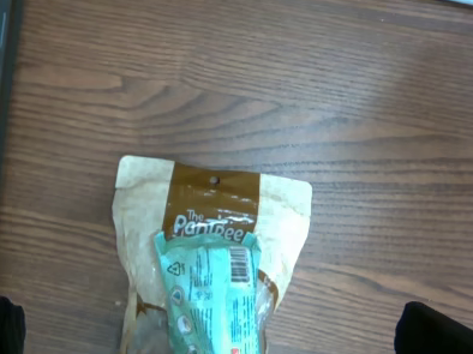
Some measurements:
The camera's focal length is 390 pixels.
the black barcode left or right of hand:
right
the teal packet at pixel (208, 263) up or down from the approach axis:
down
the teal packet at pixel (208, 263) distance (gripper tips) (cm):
17
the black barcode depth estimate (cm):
28
